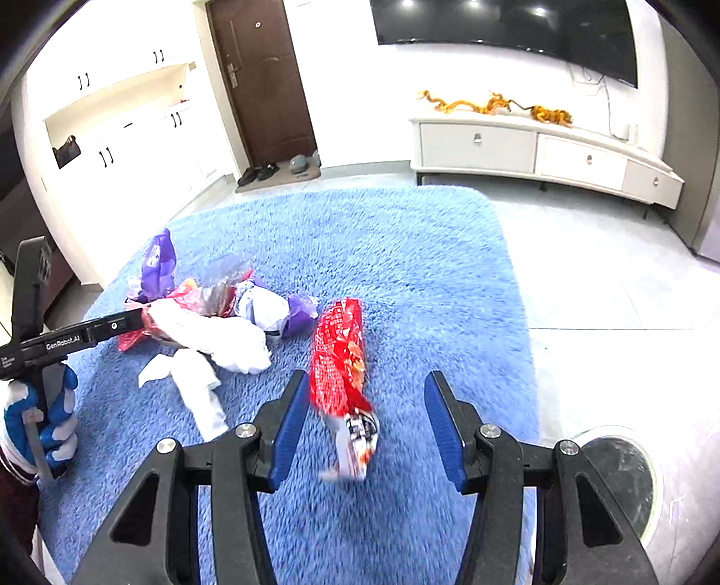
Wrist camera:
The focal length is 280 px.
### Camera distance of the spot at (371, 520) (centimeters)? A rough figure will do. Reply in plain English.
10 cm.

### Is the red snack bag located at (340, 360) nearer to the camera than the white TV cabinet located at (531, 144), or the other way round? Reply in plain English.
The red snack bag sits closer.

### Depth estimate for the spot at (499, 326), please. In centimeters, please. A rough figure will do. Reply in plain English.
It's roughly 17 cm from the lens.

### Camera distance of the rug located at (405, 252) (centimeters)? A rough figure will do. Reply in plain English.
The camera is 23 cm from the rug located at (405, 252).

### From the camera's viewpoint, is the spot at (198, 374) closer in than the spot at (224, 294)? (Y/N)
Y

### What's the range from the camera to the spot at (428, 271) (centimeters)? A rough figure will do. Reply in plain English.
Close to 21 cm.

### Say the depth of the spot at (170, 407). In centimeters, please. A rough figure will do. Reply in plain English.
Maybe 16 cm.

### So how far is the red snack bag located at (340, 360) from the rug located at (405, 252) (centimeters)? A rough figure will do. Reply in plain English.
12 cm

